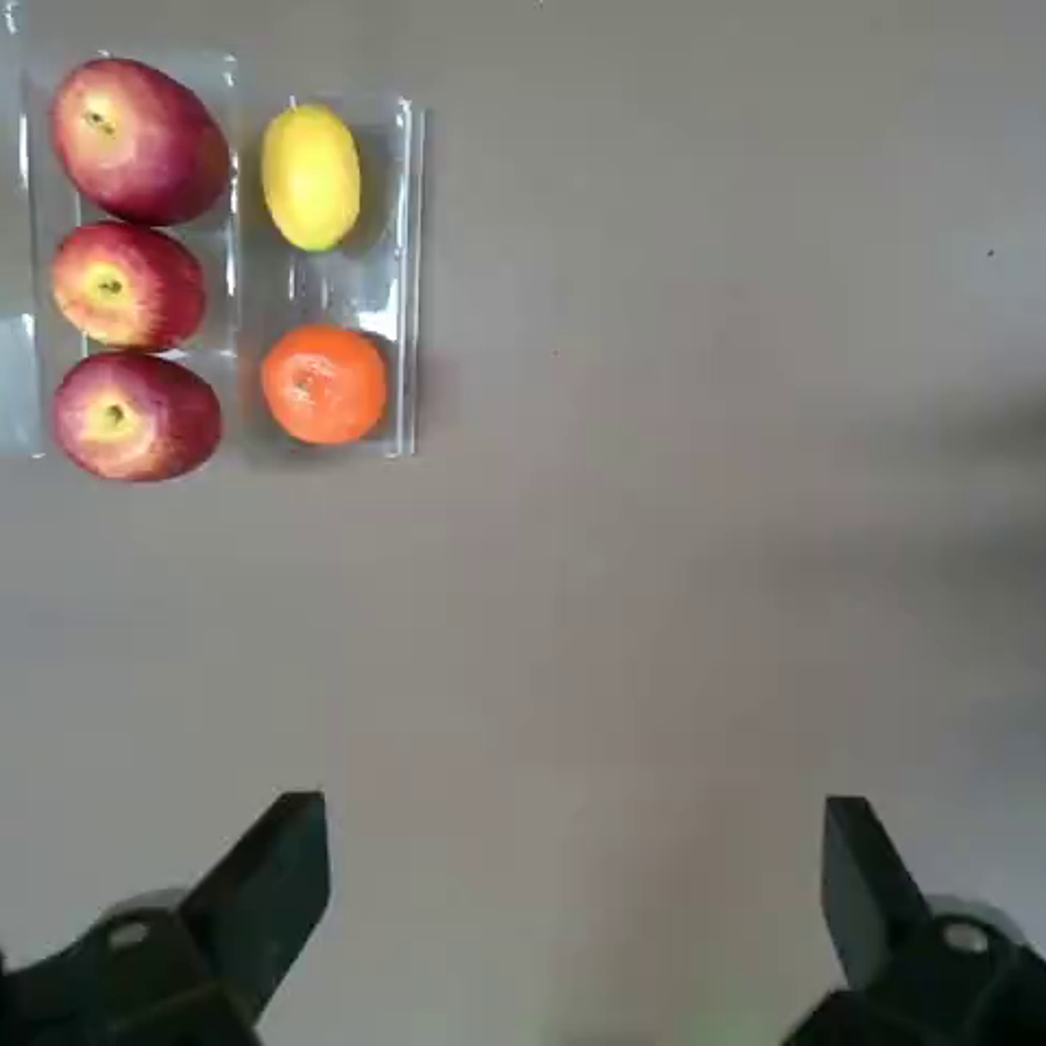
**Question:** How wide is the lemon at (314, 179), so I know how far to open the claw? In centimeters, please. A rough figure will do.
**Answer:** 6

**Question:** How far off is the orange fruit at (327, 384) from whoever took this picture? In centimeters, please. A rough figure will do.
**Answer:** 51

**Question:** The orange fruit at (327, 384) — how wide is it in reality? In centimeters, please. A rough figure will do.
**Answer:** 7

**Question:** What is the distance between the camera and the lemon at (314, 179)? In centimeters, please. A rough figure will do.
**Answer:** 49

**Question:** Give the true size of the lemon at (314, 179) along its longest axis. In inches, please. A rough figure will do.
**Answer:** 3

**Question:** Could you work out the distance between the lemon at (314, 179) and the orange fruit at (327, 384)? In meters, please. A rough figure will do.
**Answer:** 0.12

